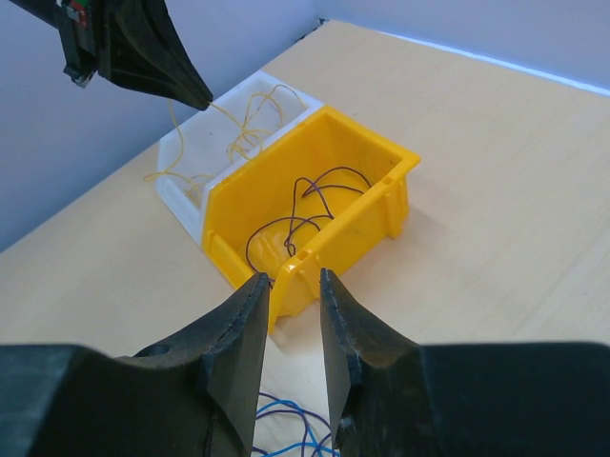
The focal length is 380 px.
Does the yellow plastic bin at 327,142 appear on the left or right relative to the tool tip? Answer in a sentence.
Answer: For alignment with the yellow plastic bin at 327,142, the direction of travel is right.
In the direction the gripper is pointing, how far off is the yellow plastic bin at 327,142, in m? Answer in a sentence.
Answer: The gripper's remaining advance to be level with the yellow plastic bin at 327,142 is 0.225 metres.
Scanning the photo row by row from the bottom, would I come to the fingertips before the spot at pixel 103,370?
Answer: No.
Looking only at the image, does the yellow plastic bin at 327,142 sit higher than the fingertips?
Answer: Yes.
